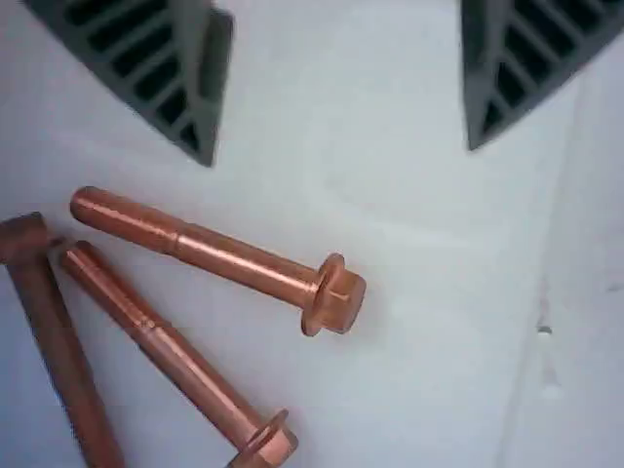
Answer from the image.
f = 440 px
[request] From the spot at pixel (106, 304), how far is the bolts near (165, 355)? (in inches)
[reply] approx. 1.4 inches
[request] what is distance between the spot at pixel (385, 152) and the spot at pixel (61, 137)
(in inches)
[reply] approx. 6.8 inches
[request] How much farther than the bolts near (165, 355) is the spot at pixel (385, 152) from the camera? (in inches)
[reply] approx. 1.5 inches
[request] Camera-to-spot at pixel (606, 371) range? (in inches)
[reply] approx. 8.5 inches
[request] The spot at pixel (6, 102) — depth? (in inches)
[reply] approx. 9.3 inches
